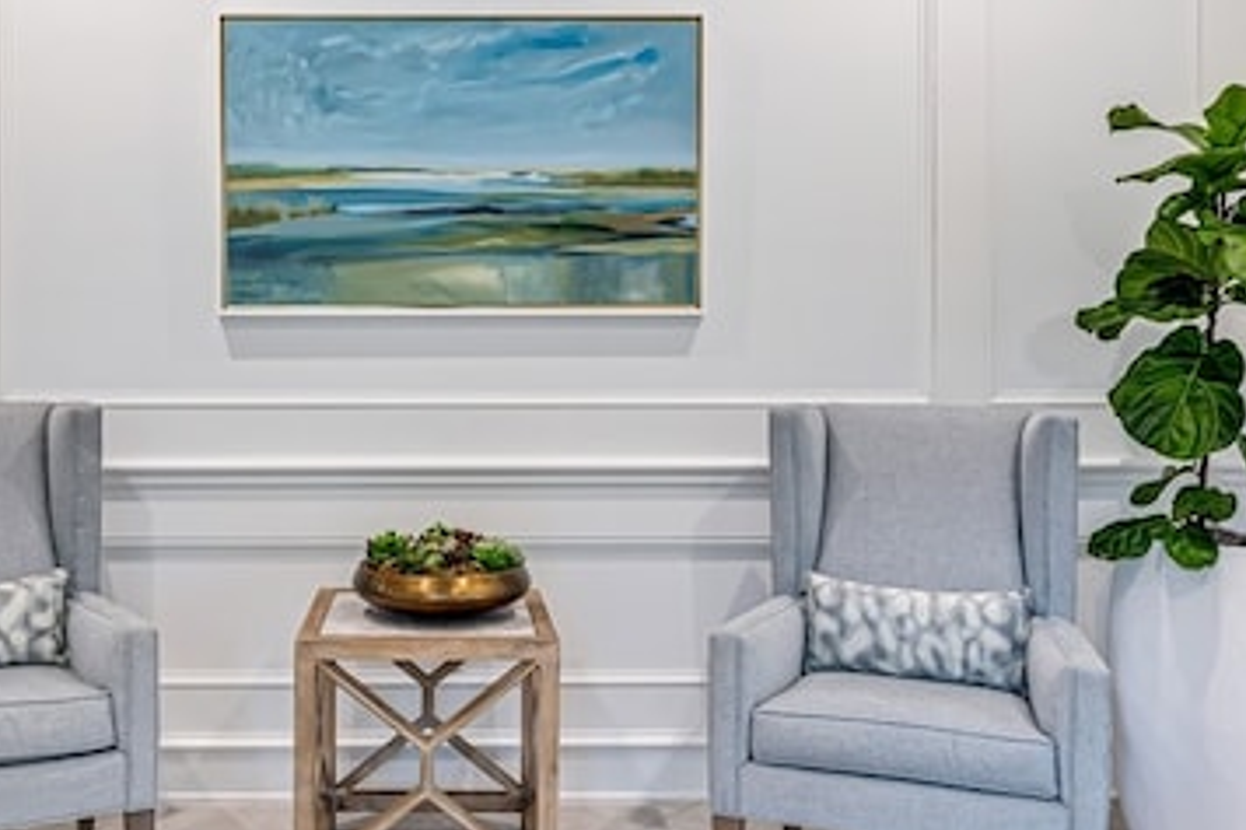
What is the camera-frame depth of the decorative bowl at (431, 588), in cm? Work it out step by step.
Opposite edges: (353, 585), (529, 590)
Actual span across the line of sight: about 38.0 cm
Span in pixels = sqrt((529 - 353)^2 + (590 - 585)^2) = 176 px
Focal length: about 1240 px
Depth = focal length * actual span / span in pixels = 1240 * 38.0 / 176 = 267.7 cm
